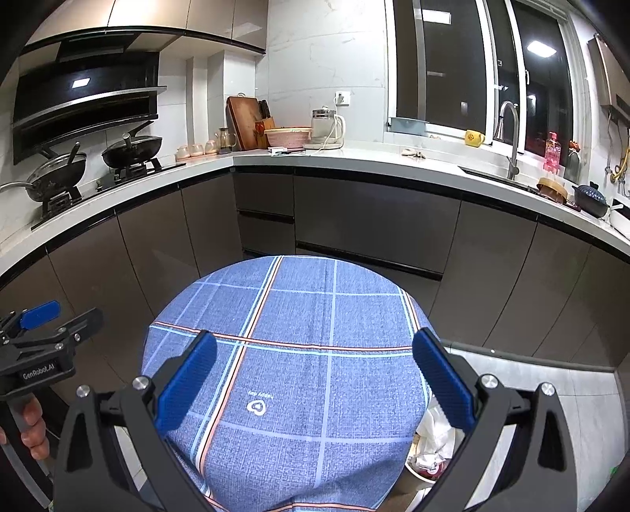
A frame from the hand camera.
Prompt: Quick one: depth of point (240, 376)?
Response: ~34.1 centimeters

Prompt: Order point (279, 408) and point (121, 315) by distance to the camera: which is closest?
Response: Point (279, 408)

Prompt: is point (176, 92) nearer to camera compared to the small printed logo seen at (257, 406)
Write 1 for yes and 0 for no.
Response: 0

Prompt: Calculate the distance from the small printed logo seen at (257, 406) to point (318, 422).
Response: ~9.0 centimeters

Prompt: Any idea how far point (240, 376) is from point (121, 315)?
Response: ~73.2 centimeters

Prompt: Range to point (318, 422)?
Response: ~27.7 centimeters

